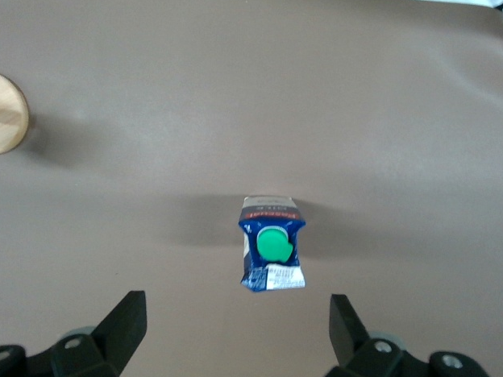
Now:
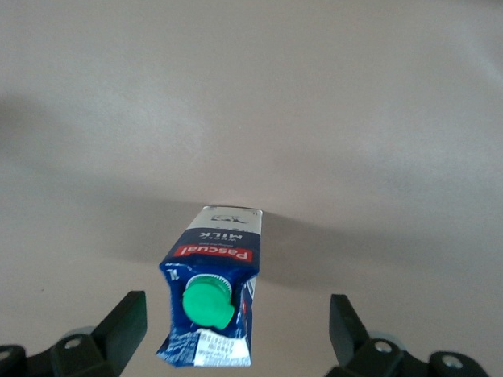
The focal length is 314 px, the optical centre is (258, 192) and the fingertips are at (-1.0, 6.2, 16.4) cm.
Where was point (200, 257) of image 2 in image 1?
[264, 217]
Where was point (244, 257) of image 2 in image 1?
[293, 217]
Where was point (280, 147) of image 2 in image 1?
[303, 148]
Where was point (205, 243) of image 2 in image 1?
[264, 210]
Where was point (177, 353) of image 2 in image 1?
[254, 281]
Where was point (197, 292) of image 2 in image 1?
[266, 237]
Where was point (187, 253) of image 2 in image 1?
[254, 216]
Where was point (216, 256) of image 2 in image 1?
[274, 216]
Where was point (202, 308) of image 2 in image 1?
[270, 248]
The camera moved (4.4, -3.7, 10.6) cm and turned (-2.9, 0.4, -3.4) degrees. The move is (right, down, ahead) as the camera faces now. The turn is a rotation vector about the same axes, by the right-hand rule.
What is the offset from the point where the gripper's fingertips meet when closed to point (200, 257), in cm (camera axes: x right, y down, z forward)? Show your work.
Same point in image 1: (264, 217)
Lens distortion: small
With the camera's turn undone = (264, 217) rotated by (2.9, -0.4, 3.4) degrees = (261, 201)
Shift in x = 261 − 200 = 61 px
Pixels from centre = 261 − 258 = 3 px
Depth = (focal length × move right − pixels from centre × move ahead) ÷ shift = (314 × 4.4 − 3 × 10.6) ÷ 61 = (1381.6 − 31.8) ÷ 61 = 1349.8 ÷ 61 = 22.1 cm
Right of the camera = (x − centre x) × depth ÷ focal length = (200 − 258) × 22.1 ÷ 314 = -4.1 cm
Down from the camera = (y − centre y) × depth ÷ focal length = (257 − 192) × 22.1 ÷ 314 = 4.6 cm
Offset = (right, down, depth) − fingertips = (-4.1, 4.6, 22.1) − (-1.0, 6.2, 16.4) = (-3.1, -1.6, 5.7) cm
Between the fingers? no
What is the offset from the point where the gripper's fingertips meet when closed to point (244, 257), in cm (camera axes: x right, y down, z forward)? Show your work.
Same point in image 1: (293, 217)
Lens distortion: small
With the camera's turn undone = (293, 217) rotated by (2.9, -0.4, 3.4) degrees = (290, 203)
Shift in y = 203 − 257 = -54 px
Pixels from centre = 203 − 192 = 11 px
Depth = (focal length × move down − pixels from centre × move ahead) ÷ shift = (314 × (-3.7) − 11 × 10.6) ÷ (-54) = (-1161.8 − 116.6) ÷ (-54) = -1278.4 ÷ (-54) = 23.7 cm
Right of the camera = (x − centre x) × depth ÷ focal length = (244 − 258) × 23.7 ÷ 314 = -1.1 cm
Down from the camera = (y − centre y) × depth ÷ focal length = (257 − 192) × 23.7 ÷ 314 = 4.9 cm
Offset = (right, down, depth) − fingertips = (-1.1, 4.9, 23.7) − (-1.0, 6.2, 16.4) = (-0.1, -1.3, 7.3) cm
Between the fingers? no
